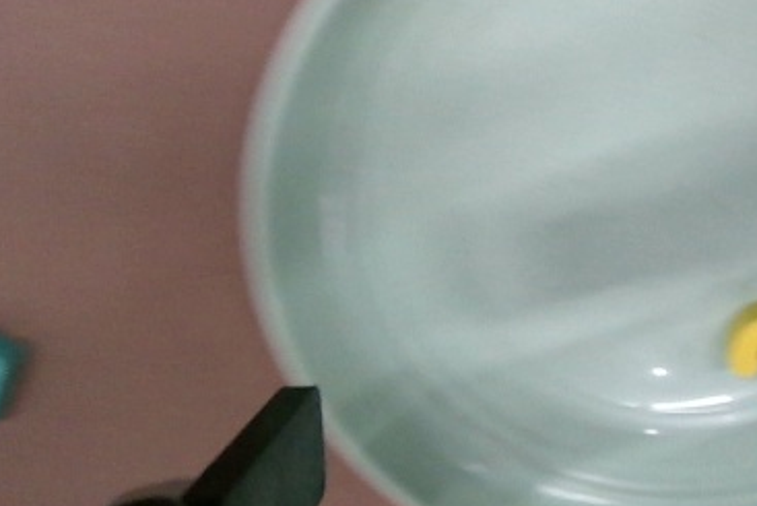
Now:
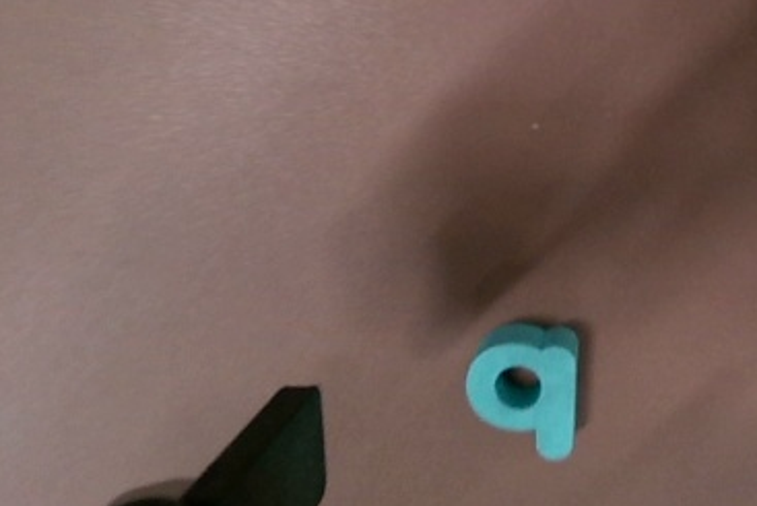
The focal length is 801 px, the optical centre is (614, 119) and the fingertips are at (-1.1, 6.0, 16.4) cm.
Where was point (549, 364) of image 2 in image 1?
out of view
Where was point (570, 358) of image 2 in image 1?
[4, 365]
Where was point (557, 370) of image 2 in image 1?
out of view
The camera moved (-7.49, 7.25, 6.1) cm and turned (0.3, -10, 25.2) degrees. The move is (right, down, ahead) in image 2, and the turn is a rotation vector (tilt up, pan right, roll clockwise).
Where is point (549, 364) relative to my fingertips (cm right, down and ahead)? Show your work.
Match in image 1: out of view, so can't triangulate
Depth by eye: about 17.6 cm
Right of the camera = (x - centre x) * depth / focal length = (549 - 614) * 17.6 / 801 = -1.4 cm
Down from the camera = (y - centre y) * depth / focal length = (364 - 119) * 17.6 / 801 = 5.4 cm
From the fingertips = (right, down, depth) - fingertips = (-1.4, 5.4, 17.6) - (-1.1, 6.0, 16.4) = (-0.3, -0.6, 1.2) cm
Would the fingertips close on that exact spot? maybe
